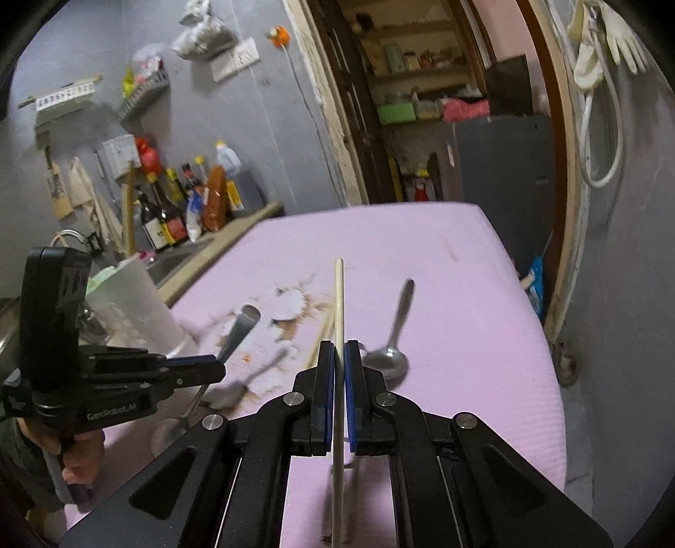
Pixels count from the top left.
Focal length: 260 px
- Give me the range from the camera to the surface at (182, 168).
- The camera sees the surface at (182, 168) at a depth of 73.7 cm.
- Of the spoon @ (236, 333) and the surface at (429, 68), which lies nearer to the camera?
- Of the surface at (429, 68) and the spoon @ (236, 333), the one nearer the lens is the spoon @ (236, 333).
- In three-dimensional space, how far apart are the surface at (504, 415) and the spoon @ (236, 333)?
- The segment joining the surface at (504, 415) and the spoon @ (236, 333) has a length of 20.1 cm.
- Say which is nearer to the lens: the surface at (504, 415) or the surface at (360, 255).
- Looking at the surface at (504, 415) and the surface at (360, 255), the camera sits closer to the surface at (504, 415).
- Find the depth of the surface at (241, 305).
- Along the camera's viewing axis, the surface at (241, 305) is 31.8 cm out.
- Let me know the depth of the surface at (400, 470).
- The camera is separated from the surface at (400, 470) by 5.0 cm.
